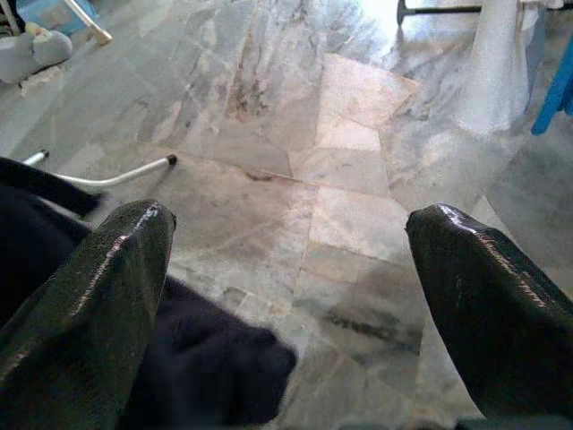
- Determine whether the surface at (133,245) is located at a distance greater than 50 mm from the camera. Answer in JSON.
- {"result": true}
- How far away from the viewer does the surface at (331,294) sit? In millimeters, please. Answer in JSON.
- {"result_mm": 779}
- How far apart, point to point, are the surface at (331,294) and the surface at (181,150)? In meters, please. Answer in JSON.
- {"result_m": 0.66}
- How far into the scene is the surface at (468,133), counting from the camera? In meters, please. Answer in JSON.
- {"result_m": 0.89}
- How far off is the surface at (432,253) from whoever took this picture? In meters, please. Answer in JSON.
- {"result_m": 0.09}
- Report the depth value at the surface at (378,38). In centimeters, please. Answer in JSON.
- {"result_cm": 118}
